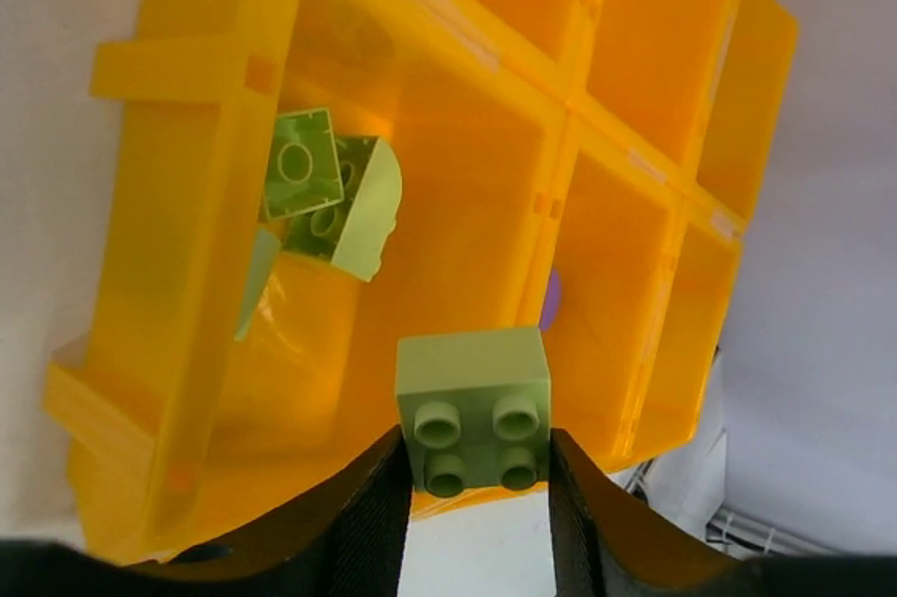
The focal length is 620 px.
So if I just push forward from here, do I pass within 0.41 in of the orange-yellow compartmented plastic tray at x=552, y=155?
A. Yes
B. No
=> B.
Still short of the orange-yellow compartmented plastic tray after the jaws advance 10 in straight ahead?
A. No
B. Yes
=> A.
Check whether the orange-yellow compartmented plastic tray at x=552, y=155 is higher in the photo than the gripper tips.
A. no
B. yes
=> B.
